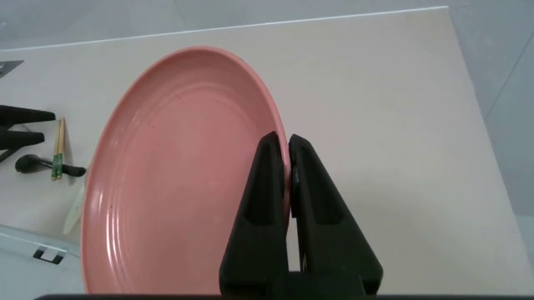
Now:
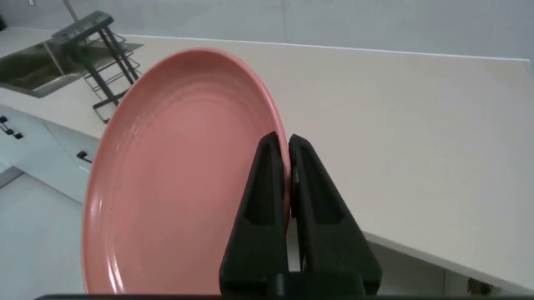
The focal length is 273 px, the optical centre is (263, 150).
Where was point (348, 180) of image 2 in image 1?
hidden
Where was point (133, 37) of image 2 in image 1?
[13, 54]
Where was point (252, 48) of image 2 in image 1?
[144, 48]
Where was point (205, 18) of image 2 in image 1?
[86, 19]
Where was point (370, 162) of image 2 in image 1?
hidden
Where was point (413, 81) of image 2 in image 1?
[319, 61]
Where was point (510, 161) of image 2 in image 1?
[424, 156]
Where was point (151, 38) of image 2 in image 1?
[32, 53]
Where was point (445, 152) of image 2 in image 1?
[353, 158]
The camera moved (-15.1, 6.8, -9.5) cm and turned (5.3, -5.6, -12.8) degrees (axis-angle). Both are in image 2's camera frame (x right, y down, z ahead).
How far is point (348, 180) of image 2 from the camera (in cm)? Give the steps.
Match in image 1: hidden, so can't triangulate
Depth ≈ 41.8 cm
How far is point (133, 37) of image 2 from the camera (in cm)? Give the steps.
Match in image 1: (13, 54)
Lens distortion: small
With the camera's turn undone = (13, 54) rotated by (-5.3, 5.6, 12.8) degrees = (86, 43)
Disparity in x = 86 - 133 = -47 px
Pixels from centre = 86 - 263 = -177 px
Depth = (focal length · move right - pixels from centre · move ahead) / disparity = (273 · (-15.1) - (-177) · (-9.5)) / (-47) = (-4122.3 - 1681.5) / (-47) = -5803.8 / (-47) = 123.5 cm
